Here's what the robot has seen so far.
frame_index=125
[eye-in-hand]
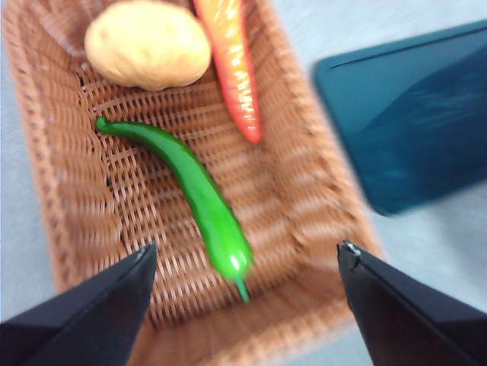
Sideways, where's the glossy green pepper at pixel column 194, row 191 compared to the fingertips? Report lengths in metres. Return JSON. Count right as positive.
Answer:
{"right_m": -0.04}
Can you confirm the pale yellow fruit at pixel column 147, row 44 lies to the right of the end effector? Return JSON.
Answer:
{"answer": false}
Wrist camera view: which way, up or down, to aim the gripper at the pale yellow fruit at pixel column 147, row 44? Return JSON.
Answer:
{"answer": "up"}
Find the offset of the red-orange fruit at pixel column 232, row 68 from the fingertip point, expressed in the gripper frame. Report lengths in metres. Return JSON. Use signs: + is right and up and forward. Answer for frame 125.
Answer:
{"right_m": -0.01, "up_m": 0.06, "forward_m": 0.17}
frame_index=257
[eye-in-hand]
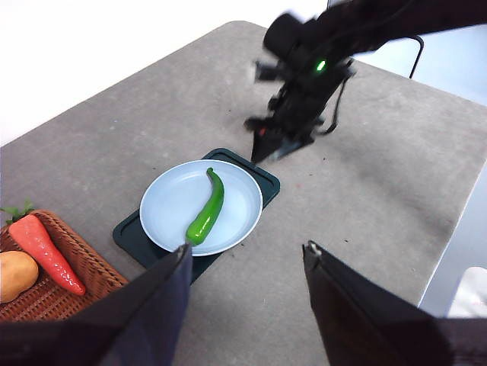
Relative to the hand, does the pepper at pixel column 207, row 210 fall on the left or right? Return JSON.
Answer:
{"answer": "left"}
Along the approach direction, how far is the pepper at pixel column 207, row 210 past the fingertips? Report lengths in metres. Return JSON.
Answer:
{"answer_m": 0.40}
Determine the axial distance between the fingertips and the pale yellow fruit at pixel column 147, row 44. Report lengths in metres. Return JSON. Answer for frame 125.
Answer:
{"answer_m": 0.15}
